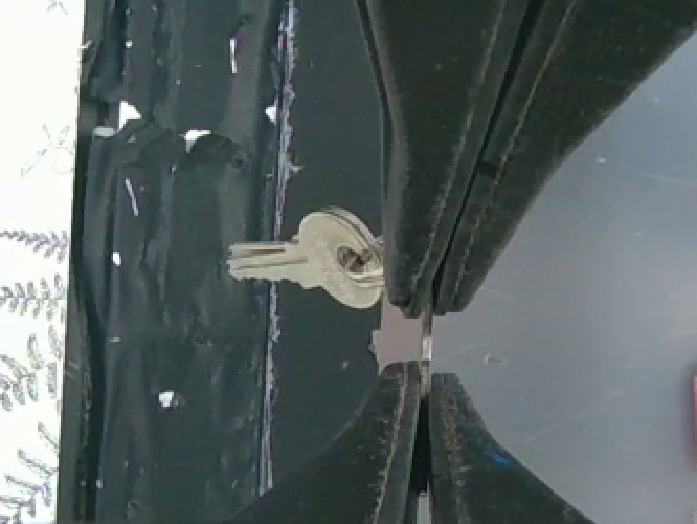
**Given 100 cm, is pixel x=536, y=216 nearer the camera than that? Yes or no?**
Yes

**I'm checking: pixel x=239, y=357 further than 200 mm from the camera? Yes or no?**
Yes

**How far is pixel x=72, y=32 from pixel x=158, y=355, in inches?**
Approximately 4.3 in

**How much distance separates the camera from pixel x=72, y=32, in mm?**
Approximately 270 mm

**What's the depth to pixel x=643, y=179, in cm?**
Approximately 48.4 cm

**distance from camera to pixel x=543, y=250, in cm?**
Approximately 42.3 cm

